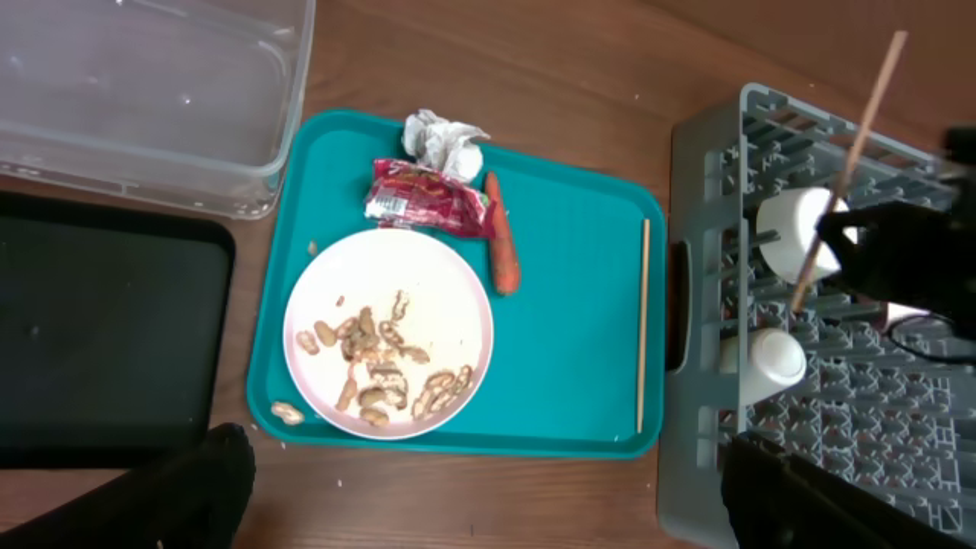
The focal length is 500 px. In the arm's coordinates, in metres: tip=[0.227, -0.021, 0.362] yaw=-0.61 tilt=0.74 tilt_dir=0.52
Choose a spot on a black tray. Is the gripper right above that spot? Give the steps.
Black tray: pixel (92, 336)
Where the gripper would land: (334, 391)
Gap right in the picture ≈ -0.183 m
Gap up in the picture ≈ 0.040 m
Picture right, in the arm's axes = (cos(yaw), sin(yaw)) = (cos(-0.61), sin(-0.61)) = (0.820, -0.573)
Picture up, in the arm's axes = (-sin(yaw), cos(yaw)) = (0.573, 0.820)
Move = gap right × picture right + gap up × picture up = -0.183 × (0.820, -0.573) + 0.040 × (0.573, 0.820) = (-0.127, 0.138) m
Goal = tip + move = (0.227, -0.021) + (-0.127, 0.138) = (0.100, 0.117) m
Length of the move = √((-0.127)² + 0.138²) = 0.188 m
Lined up (within 0.02 m)? 0.188 ≥ 0.02, so no
